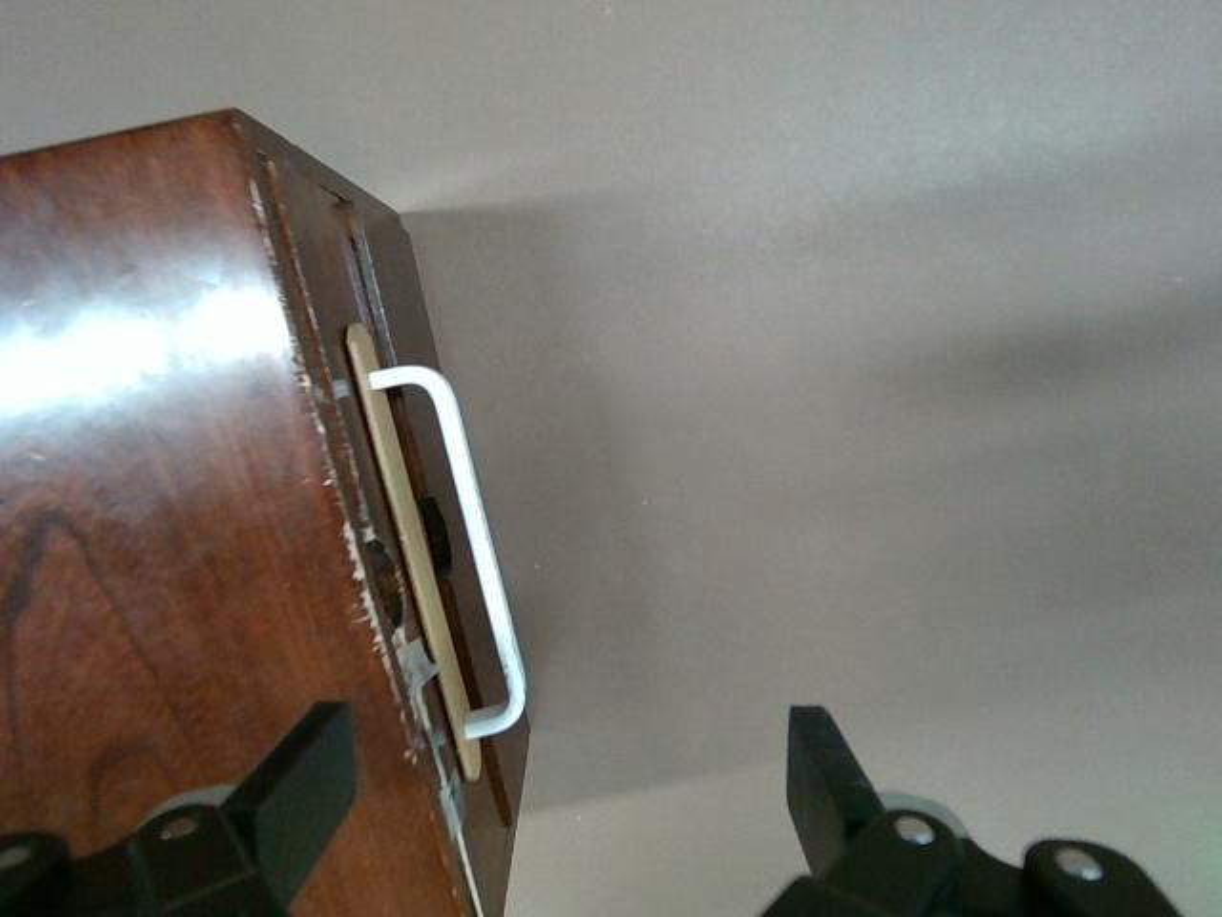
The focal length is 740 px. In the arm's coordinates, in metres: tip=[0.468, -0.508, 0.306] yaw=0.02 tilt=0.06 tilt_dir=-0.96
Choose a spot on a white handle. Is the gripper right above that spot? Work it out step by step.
White handle: at (489, 721)
Spot straight below the gripper: (584, 496)
Error right in the picture ≈ -0.042 m
Error up in the picture ≈ -0.072 m
Picture right, in the arm's axes = (cos(yaw), sin(yaw)) = (cos(0.02), sin(0.02)) = (1.000, 0.020)
Picture up, in the arm's axes = (-sin(yaw), cos(yaw)) = (-0.020, 1.000)
Move = error right × picture right + error up × picture up = -0.042 × (1.000, 0.020) + (-0.072) × (-0.020, 1.000) = (-0.041, -0.073) m
New position = tip + move = (0.468, -0.508) + (-0.041, -0.073) = (0.427, -0.581) m
Length of the move = √((-0.041)² + (-0.073)²) = 0.084 m
Lined up (within 0.02 m)? 0.084 ≥ 0.02, so no
